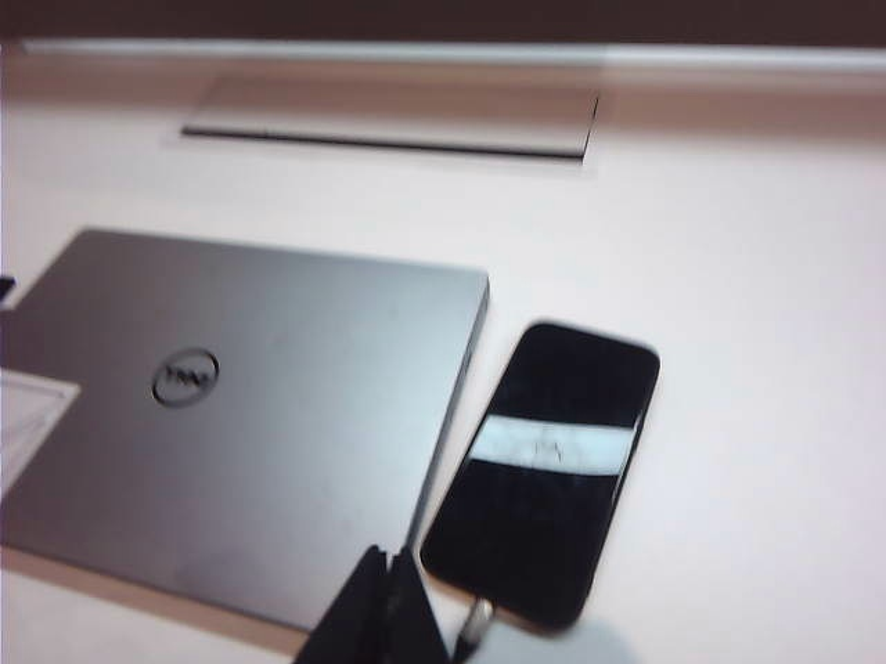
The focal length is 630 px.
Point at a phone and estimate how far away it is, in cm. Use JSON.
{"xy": [515, 538], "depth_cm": 29.8}
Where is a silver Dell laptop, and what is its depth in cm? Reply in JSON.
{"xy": [251, 432], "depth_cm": 34.7}
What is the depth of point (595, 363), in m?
0.355
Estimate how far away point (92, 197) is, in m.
0.542
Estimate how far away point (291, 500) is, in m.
0.317
